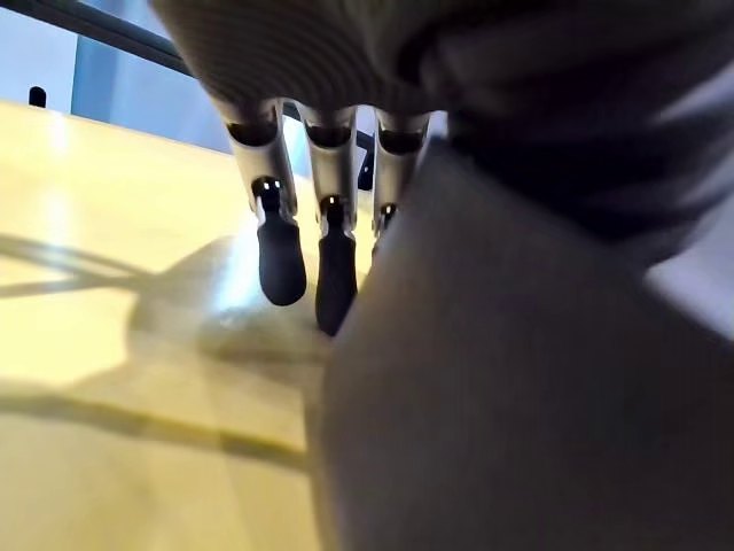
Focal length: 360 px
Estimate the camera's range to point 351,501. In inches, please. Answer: 2.7 inches.
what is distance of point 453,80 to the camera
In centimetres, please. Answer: Looks like 4.9 centimetres.
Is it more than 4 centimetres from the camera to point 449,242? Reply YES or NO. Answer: YES
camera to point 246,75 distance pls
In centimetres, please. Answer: About 7.1 centimetres from the camera.
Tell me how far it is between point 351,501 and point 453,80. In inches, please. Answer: Just about 2.9 inches.
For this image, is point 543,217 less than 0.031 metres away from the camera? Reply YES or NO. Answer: NO
